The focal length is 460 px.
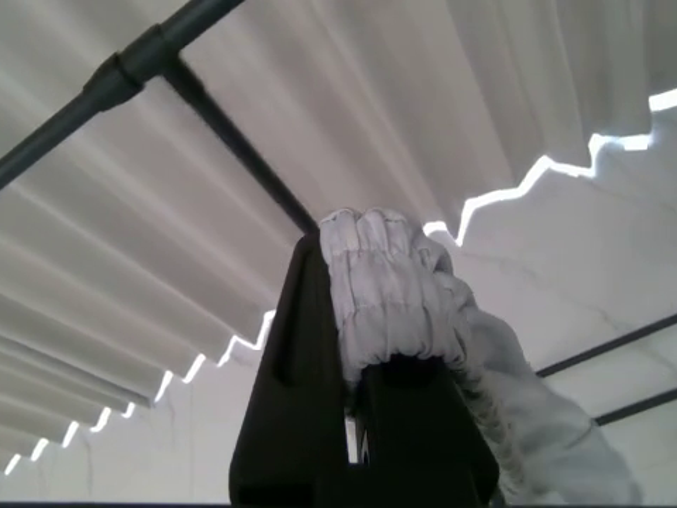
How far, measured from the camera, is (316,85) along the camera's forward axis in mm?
1097

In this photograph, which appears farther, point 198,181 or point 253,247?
point 253,247

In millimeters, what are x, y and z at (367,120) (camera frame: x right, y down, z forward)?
(77, -347, 1198)

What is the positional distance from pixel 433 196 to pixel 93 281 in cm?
106.3

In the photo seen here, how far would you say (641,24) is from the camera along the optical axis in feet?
3.729

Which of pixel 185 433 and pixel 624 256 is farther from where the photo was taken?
pixel 185 433

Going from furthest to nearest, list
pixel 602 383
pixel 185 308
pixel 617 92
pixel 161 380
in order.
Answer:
1. pixel 161 380
2. pixel 185 308
3. pixel 617 92
4. pixel 602 383

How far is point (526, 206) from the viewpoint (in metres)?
1.453

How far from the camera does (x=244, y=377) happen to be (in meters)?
1.611

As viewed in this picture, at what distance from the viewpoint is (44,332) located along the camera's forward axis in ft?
4.684

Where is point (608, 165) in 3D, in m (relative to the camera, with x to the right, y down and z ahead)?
(0.792, -0.259, 1.404)

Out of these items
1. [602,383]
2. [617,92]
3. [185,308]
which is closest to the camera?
[602,383]

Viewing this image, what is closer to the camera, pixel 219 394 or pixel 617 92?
pixel 617 92

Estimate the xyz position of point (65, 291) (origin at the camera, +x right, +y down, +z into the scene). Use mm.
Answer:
(-836, 116, 1327)

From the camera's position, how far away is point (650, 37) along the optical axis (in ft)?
3.854

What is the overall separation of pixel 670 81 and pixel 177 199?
1.407 meters

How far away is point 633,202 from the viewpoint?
1308mm

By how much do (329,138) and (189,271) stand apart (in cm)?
61.2

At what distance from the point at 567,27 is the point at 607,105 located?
1.012 ft

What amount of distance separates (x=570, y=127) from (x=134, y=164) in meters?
1.185

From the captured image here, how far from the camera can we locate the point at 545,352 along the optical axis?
47.38 inches

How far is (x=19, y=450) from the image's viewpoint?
6.178 feet

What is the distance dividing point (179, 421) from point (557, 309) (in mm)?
1322
